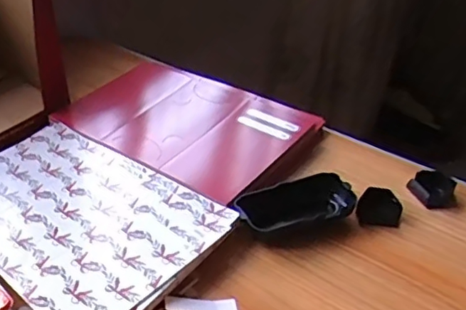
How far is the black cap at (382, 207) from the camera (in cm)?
52.4
